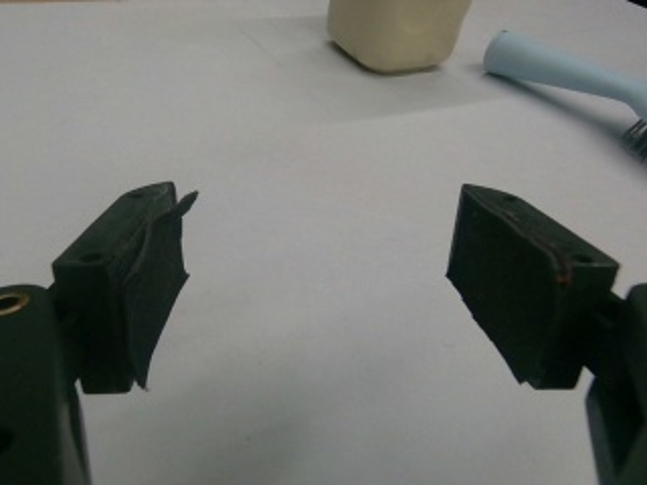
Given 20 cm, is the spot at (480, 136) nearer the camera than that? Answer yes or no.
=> No.
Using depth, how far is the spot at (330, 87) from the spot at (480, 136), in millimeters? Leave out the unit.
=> 103
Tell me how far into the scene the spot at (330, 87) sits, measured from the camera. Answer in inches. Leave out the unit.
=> 12
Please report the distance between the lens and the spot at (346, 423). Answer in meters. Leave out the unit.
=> 0.13
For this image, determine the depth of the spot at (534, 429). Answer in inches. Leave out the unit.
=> 6
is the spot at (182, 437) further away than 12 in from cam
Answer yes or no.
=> No.
